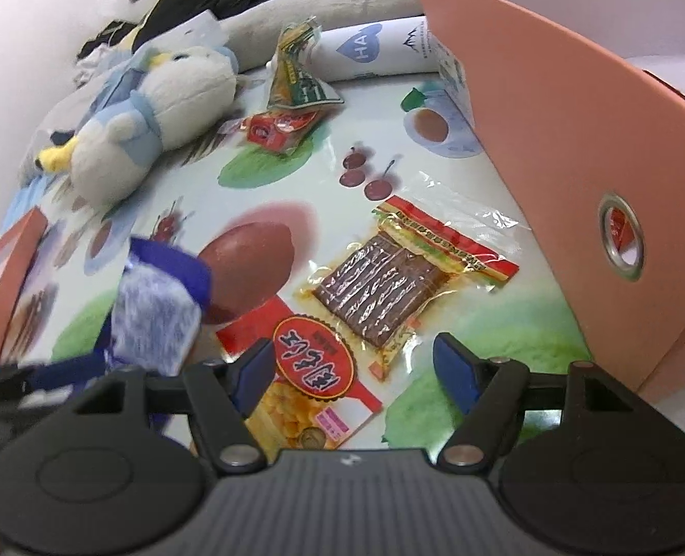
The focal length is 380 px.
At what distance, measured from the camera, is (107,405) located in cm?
7.4

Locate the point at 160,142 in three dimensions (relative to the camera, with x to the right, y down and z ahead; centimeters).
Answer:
(-20.2, -14.5, 36.8)

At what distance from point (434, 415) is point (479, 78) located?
0.180 meters

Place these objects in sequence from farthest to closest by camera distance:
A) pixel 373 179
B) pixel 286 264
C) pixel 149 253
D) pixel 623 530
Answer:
pixel 373 179
pixel 286 264
pixel 149 253
pixel 623 530

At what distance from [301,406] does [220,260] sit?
13.1 centimetres

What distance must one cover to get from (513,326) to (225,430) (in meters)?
0.139

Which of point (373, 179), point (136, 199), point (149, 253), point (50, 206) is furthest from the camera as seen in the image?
point (50, 206)

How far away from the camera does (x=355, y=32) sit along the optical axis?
326 mm

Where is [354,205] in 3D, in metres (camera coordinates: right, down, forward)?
(0.008, -0.048, 0.249)

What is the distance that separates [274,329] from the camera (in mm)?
206

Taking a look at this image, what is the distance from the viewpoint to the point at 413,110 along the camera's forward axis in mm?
302

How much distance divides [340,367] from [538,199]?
12.5 cm

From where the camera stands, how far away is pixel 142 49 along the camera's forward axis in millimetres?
331

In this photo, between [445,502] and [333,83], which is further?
[333,83]

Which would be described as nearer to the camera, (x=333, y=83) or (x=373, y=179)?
(x=373, y=179)

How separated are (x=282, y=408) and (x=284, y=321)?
0.169ft

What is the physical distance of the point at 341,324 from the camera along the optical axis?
19.5cm

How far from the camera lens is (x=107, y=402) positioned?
0.074 metres

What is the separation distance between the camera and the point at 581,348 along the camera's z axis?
0.475ft

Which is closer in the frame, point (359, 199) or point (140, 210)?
point (359, 199)

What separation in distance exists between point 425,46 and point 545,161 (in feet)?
0.756

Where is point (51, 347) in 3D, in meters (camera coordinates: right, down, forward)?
(-0.256, 0.066, 0.261)

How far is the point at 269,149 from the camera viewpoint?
316 millimetres
